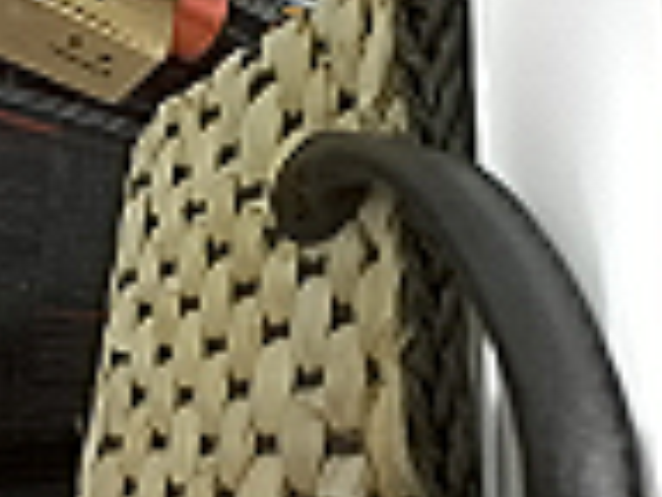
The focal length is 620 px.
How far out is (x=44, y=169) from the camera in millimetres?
986

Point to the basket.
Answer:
(258, 355)

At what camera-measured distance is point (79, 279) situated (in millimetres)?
975

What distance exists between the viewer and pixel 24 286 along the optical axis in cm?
92.3

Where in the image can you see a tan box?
(17, 10)

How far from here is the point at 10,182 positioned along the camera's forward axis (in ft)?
3.127

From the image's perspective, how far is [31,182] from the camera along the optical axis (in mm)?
973

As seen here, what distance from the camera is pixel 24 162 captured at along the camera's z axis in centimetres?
97.1
